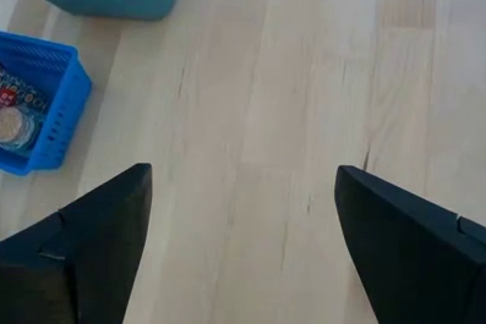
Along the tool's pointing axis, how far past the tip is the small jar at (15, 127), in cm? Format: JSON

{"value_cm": 19.9}

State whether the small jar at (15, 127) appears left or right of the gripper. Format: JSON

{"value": "left"}

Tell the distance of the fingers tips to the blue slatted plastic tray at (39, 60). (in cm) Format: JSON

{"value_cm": 32.0}

